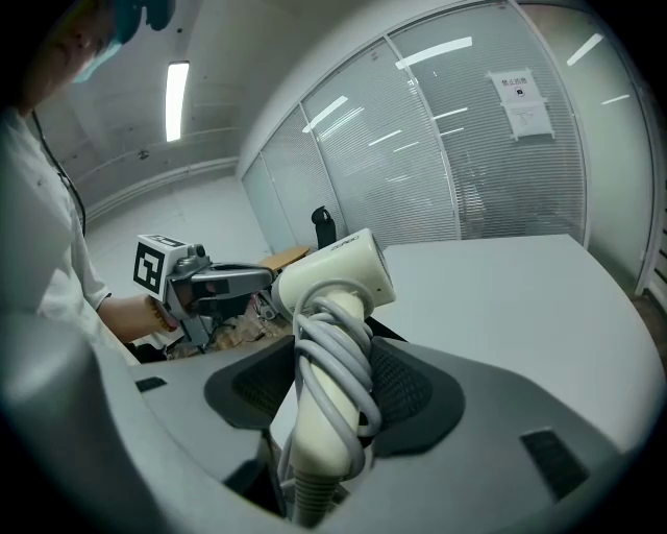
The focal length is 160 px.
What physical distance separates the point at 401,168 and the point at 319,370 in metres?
1.36

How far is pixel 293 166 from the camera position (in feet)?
5.64

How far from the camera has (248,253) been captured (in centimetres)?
285.8

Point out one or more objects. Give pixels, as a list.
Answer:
- grey cord [334,356]

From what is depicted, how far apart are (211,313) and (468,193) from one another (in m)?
1.38

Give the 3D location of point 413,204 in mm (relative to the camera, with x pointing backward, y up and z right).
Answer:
(-1145, 459, 601)

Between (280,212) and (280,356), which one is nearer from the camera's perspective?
(280,356)

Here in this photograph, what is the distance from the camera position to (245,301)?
0.687 ft

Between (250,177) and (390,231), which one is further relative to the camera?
(250,177)

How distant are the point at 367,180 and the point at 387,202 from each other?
26.2 centimetres

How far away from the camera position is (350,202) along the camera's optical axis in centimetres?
149.6

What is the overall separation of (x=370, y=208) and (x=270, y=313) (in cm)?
173.2

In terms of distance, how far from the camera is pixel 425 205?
1088mm

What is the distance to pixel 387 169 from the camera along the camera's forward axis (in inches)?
44.83

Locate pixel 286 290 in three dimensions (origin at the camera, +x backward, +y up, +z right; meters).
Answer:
(-0.132, -0.024, -0.044)

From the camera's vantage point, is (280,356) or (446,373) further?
(280,356)

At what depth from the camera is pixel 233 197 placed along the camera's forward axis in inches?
104.37

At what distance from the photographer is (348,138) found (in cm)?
118.6
